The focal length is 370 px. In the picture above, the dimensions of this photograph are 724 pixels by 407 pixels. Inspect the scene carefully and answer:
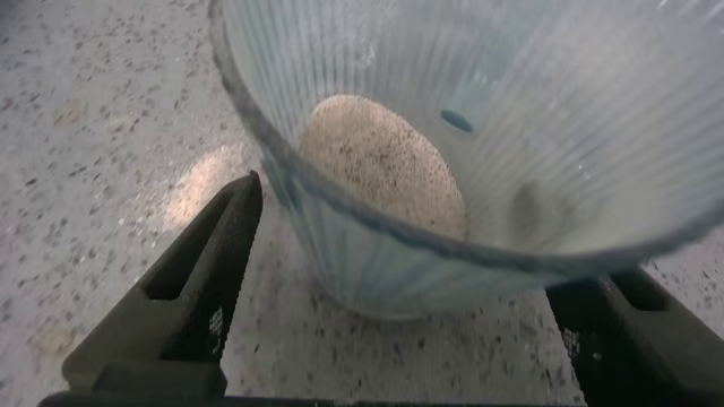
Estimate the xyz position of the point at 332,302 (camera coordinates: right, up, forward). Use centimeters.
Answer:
(-1.0, -3.6, 14.0)

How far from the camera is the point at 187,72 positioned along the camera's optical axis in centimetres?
17.6

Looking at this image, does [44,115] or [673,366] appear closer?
[673,366]

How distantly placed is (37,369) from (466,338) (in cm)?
15.0

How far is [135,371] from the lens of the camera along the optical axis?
0.062 m

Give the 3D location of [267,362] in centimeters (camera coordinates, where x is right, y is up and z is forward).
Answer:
(-3.3, -5.5, 13.0)

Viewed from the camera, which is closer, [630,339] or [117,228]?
[630,339]

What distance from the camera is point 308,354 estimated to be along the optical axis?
5.20 inches

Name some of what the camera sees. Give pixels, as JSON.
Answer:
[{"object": "cup", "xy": [373, 260]}]

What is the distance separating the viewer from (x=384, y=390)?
130mm

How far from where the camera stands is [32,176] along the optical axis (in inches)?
5.82

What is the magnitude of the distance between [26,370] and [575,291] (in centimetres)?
17.1

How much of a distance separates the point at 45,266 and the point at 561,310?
17.5cm

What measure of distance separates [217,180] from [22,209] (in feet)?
0.244

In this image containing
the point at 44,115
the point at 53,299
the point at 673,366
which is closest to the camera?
the point at 673,366

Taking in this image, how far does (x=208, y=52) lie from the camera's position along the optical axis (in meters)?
0.182

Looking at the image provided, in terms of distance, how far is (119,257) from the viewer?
0.139 m

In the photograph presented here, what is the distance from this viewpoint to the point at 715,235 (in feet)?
0.549
